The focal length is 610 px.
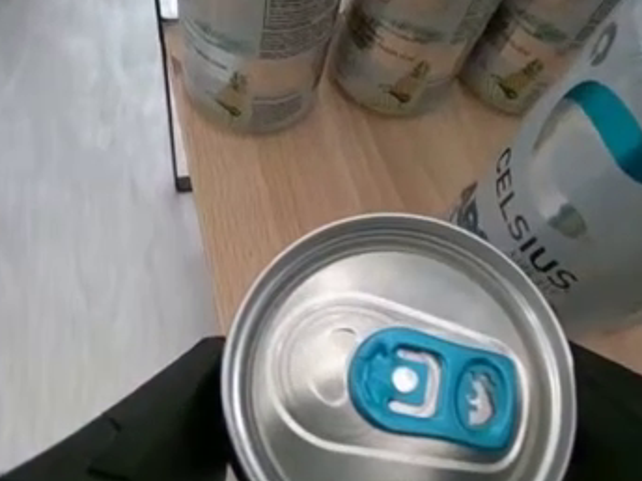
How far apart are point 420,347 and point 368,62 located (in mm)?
178

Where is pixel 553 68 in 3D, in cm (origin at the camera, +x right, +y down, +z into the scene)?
(9.8, -7.3, 25.7)

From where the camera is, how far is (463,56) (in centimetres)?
24.6

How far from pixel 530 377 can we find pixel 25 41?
0.445 meters

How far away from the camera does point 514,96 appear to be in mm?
275

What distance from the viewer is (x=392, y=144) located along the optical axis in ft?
0.877

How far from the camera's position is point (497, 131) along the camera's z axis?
0.281 meters

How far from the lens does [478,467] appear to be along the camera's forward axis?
0.087 metres

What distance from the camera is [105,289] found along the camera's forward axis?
0.370 metres

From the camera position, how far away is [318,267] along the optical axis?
9.5cm

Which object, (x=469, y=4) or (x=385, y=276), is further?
(x=469, y=4)

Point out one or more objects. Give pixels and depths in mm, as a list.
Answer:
- blue-tab can (396,388): 88 mm
- silver cans (377,25): 228 mm

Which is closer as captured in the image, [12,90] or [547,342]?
[547,342]

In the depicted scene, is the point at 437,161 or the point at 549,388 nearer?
the point at 549,388

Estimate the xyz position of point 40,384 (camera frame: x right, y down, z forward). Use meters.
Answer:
(-0.160, 0.083, 0.341)

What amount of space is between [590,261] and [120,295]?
0.993 feet

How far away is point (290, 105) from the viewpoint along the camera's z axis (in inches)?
9.55

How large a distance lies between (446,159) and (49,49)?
12.25 inches
